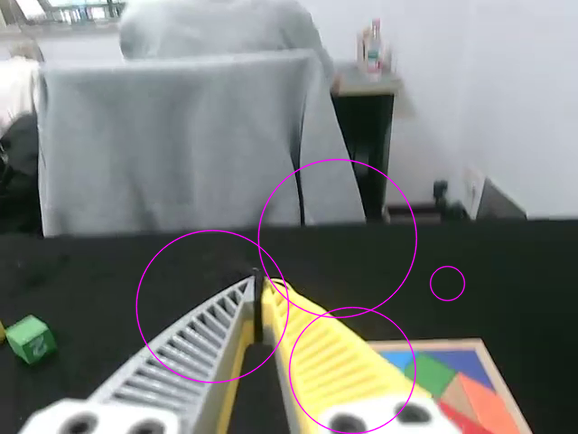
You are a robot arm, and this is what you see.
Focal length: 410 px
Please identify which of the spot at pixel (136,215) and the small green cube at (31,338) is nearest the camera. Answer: The small green cube at (31,338), it seems.
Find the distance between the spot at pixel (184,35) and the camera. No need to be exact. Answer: It's roughly 828 millimeters from the lens.
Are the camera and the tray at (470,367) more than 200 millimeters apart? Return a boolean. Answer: true
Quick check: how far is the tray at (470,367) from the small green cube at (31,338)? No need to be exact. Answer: About 433 millimeters, straight-line.
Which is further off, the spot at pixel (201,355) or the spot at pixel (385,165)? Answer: Probably the spot at pixel (385,165).
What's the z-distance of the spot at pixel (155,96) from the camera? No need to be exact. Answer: Depth: 685 millimeters.
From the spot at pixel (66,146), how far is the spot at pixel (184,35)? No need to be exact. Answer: The distance is about 324 millimeters.
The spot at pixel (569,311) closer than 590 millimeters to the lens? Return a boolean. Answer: true
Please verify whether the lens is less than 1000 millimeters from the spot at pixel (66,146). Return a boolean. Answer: true
